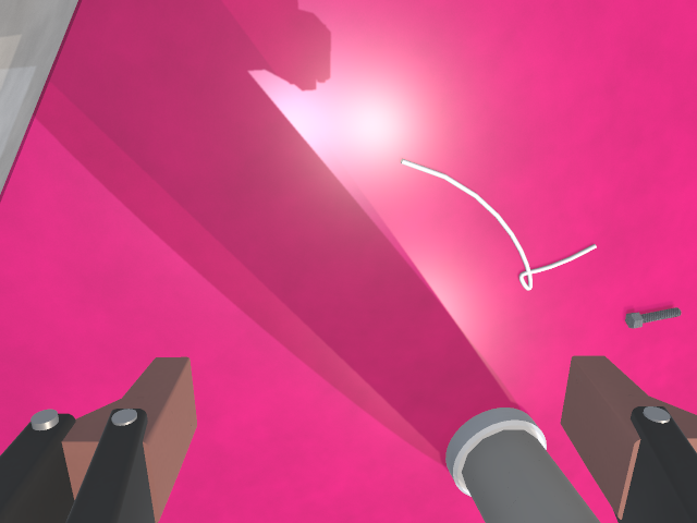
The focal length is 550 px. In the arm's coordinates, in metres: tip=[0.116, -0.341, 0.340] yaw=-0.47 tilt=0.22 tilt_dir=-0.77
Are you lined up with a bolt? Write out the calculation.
Bolt: pixel (649, 317)
Spot straight below the gripper: (277, 157)
Gap right in the image ≈ 0.309 m
Gap up in the image ≈ -0.151 m
Image right, in the arm's axes = (cos(yaw), sin(yaw)) = (cos(-0.47), sin(-0.47)) = (0.892, -0.453)
Image up, in the arm's axes = (-sin(yaw), cos(yaw)) = (0.453, 0.892)
Move = gap right × image right + gap up × image up = 0.309 × (0.892, -0.453) + (-0.151) × (0.453, 0.892) = (0.207, -0.275) m
Goal = tip + move = (0.116, -0.341) + (0.207, -0.275) = (0.323, -0.616) m
Length of the move = √(0.207² + (-0.275)²) = 0.344 m
Lined up (within 0.02 m)? 0.344 ≥ 0.02, so no
